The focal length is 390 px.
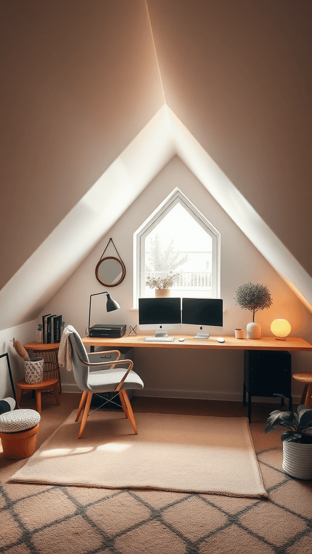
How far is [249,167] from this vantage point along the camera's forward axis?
7.45 feet

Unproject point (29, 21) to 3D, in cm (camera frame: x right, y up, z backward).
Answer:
(-47, 95, -144)

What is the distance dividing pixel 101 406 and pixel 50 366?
1088mm

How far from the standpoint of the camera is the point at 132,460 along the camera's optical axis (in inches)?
120

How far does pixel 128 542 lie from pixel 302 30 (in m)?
2.49

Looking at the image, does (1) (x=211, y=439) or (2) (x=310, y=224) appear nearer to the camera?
(2) (x=310, y=224)

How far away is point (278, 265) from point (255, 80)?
2.52 metres

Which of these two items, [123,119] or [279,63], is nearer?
[279,63]

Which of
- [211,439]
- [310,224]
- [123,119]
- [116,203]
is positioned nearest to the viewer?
[310,224]

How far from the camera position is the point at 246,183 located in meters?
2.55

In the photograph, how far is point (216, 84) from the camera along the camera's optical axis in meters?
1.81

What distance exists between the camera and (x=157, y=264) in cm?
480

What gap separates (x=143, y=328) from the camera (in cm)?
435

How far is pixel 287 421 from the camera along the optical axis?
113 inches

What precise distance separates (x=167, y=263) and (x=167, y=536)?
120 inches

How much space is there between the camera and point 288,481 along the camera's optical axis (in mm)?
2775

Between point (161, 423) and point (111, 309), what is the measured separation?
126cm

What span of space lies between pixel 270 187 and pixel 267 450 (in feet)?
7.31

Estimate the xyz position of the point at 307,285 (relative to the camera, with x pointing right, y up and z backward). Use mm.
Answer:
(1239, -73, -3178)

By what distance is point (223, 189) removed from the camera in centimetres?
346

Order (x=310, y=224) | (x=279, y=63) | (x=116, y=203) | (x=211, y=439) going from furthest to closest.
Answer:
(x=116, y=203) > (x=211, y=439) > (x=310, y=224) > (x=279, y=63)

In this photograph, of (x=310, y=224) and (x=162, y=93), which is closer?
(x=310, y=224)

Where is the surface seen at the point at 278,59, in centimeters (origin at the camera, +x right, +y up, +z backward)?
(42, 74, -133)
